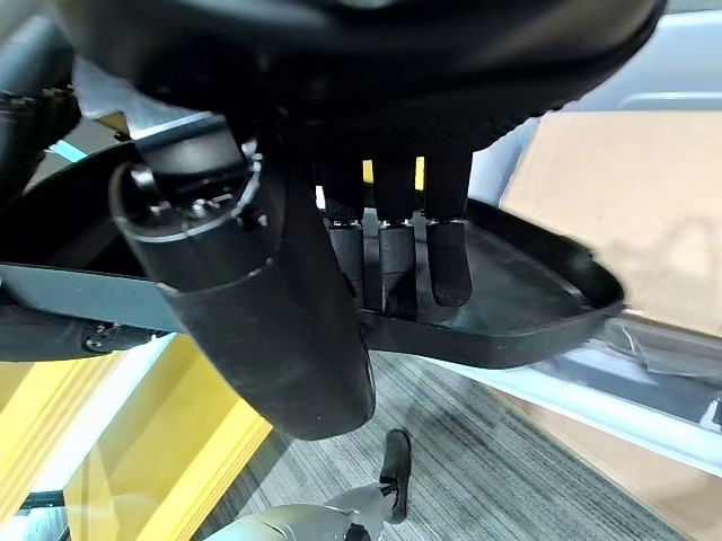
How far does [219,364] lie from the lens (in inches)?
2.90

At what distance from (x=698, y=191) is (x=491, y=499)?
22.78 inches

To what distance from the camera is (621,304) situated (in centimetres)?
14.3

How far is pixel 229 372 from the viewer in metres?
0.075

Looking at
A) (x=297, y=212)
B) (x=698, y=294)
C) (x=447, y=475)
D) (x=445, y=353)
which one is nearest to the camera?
(x=297, y=212)

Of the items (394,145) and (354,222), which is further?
(354,222)

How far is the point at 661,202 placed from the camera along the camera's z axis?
36.6cm

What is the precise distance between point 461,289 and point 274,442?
964 millimetres

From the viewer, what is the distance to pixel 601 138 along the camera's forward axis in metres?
0.417

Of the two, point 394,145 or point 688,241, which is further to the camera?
point 688,241

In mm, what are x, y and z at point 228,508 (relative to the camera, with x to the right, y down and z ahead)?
(-355, 624, 931)

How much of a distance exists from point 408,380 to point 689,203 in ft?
1.952

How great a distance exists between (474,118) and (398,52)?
0.022 m

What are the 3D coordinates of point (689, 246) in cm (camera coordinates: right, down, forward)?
(32.9, -3.4, 33.7)

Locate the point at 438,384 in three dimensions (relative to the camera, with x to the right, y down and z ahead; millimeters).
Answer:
(177, 234, 761)

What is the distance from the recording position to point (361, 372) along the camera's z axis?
91 millimetres

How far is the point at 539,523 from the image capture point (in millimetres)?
581

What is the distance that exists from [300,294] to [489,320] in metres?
0.099

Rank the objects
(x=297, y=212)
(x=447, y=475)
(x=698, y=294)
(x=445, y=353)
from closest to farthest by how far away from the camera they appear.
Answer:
(x=297, y=212) → (x=445, y=353) → (x=698, y=294) → (x=447, y=475)

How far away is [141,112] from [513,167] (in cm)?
49.8

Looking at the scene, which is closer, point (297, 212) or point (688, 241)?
point (297, 212)

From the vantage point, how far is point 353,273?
4.78 inches

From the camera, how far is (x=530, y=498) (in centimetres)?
59.9
